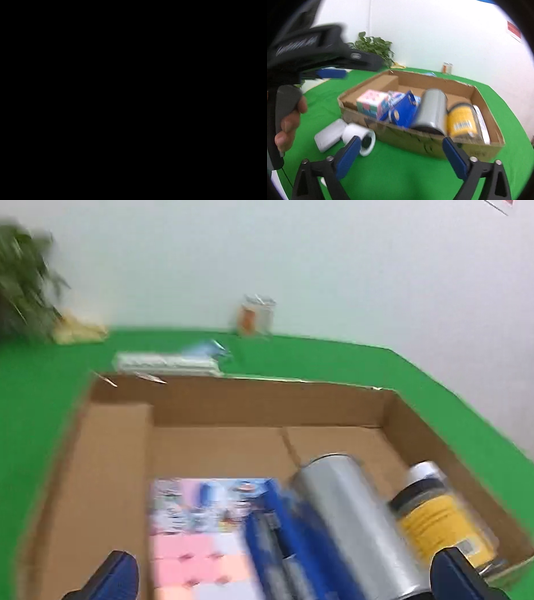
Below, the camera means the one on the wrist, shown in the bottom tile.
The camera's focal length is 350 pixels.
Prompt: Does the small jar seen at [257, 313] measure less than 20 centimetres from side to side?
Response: yep

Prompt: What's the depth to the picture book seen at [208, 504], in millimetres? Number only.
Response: 322

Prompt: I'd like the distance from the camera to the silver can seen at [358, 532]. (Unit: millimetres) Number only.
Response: 262

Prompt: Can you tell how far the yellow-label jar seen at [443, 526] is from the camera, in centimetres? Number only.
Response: 30.3

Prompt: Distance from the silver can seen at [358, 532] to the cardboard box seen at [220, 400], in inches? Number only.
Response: 11.2

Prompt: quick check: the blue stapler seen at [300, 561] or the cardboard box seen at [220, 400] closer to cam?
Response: blue stapler

